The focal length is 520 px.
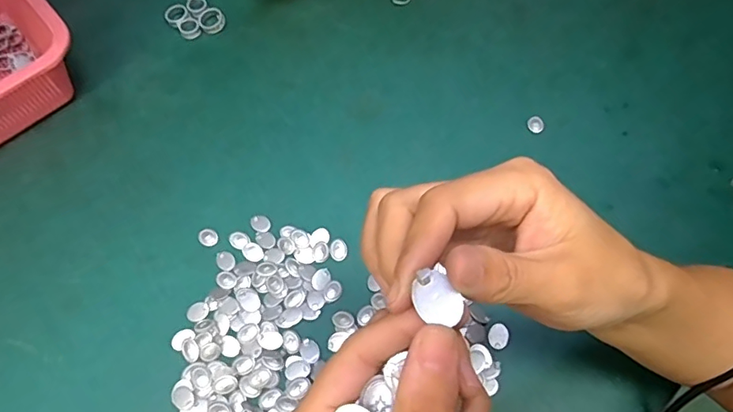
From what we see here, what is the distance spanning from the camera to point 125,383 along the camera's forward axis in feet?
1.34

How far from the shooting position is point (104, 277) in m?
0.45

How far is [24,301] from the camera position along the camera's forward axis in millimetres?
437

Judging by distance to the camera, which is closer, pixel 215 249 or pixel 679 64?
pixel 215 249

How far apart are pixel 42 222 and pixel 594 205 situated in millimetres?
499

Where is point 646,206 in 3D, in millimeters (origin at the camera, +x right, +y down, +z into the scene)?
(250, 0, 463)

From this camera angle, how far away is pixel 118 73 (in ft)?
1.78

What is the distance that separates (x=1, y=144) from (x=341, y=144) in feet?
1.09

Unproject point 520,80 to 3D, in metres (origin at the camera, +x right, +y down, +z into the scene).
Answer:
(0.156, -0.126, 0.523)

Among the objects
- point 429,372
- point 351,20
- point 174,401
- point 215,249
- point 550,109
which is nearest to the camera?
point 429,372

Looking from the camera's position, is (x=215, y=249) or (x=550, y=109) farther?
(x=550, y=109)

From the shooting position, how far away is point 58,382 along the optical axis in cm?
41.0

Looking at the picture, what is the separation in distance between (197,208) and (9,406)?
20.8 centimetres

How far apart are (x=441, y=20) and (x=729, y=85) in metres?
0.31

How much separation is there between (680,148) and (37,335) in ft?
1.95

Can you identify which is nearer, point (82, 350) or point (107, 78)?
point (82, 350)

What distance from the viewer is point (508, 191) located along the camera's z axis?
0.18m

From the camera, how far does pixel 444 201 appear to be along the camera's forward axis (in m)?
0.18

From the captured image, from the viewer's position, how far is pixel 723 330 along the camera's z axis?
28.5cm

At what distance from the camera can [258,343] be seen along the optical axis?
1.356ft

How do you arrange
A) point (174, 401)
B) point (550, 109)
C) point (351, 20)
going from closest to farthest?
1. point (174, 401)
2. point (550, 109)
3. point (351, 20)

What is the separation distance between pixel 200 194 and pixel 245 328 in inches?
5.31

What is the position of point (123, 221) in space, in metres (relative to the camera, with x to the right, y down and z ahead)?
(-0.218, 0.014, 0.466)
